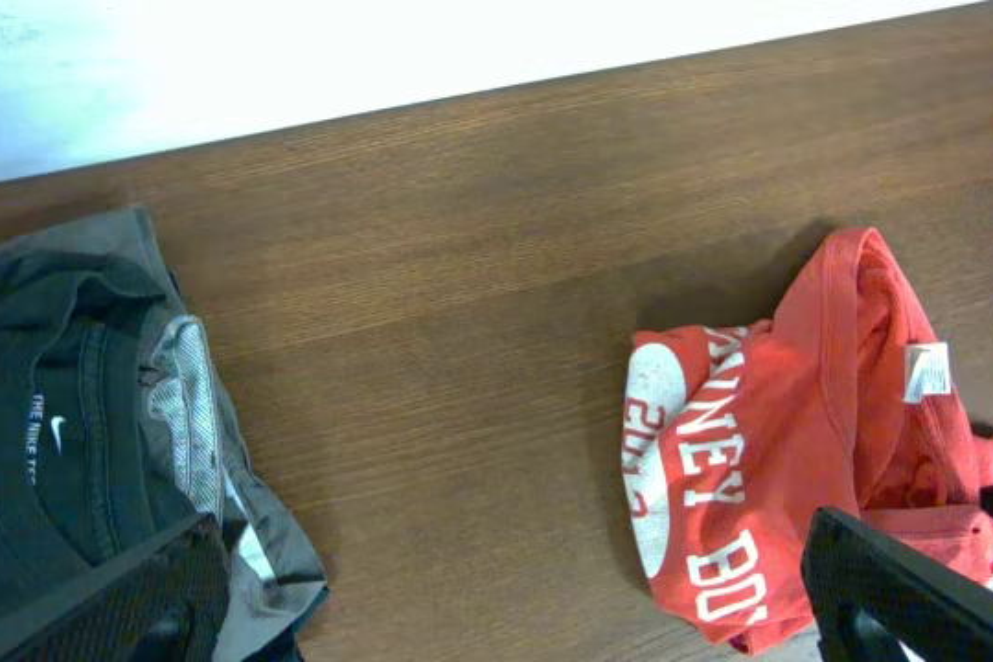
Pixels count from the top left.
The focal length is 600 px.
how much further does the gripper need to advance to be level with the black garment at <50, 497>
Options: 5.8 inches | 9.5 inches | 3.6 inches | 15.6 inches

5.8 inches

what's the side-to-side gap from the fingers to the black garment at <50, 497>
Options: 8.9 inches to the right | 8.9 inches to the left

8.9 inches to the left

From fingertips to the cloth at <773, 429>, what's the distance?
Options: 21.9 inches | 12.3 inches | 39.0 inches

12.3 inches

